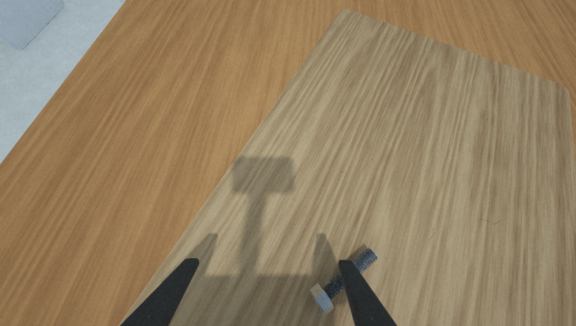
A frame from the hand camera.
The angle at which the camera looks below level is 67 degrees.
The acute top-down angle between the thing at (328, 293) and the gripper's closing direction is 36 degrees.
